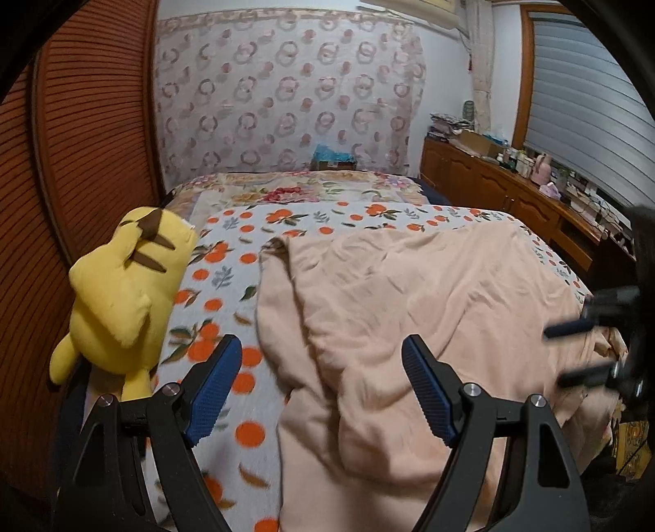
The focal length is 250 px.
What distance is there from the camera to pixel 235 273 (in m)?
0.273

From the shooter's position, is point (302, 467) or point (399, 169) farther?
point (399, 169)

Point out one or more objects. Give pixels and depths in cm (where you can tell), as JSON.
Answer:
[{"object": "brown slatted wardrobe", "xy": [82, 164]}, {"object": "yellow plush toy", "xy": [127, 295], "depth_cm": 32.7}, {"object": "pale peach garment", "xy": [409, 311], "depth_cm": 22.4}, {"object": "patterned curtain", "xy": [287, 90], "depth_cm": 156.8}]

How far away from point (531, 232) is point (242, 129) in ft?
6.543

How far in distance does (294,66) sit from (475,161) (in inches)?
60.51

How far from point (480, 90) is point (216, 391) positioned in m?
2.541

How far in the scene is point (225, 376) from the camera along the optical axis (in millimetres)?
95

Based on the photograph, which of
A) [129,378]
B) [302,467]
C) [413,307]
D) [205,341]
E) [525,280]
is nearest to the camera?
[302,467]

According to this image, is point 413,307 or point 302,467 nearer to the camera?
point 302,467

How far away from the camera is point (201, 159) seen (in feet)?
5.794

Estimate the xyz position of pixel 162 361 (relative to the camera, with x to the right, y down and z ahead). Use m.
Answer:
(-0.138, 0.074, 0.178)

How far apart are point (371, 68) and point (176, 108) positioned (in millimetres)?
1595

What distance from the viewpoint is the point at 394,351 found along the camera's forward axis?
0.191m

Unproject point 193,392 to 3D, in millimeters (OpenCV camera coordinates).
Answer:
(-44, 40, 72)

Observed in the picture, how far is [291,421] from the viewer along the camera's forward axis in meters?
0.150

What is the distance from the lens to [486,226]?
38.9 cm

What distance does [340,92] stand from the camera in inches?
64.65

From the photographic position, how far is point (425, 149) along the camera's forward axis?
6.645ft
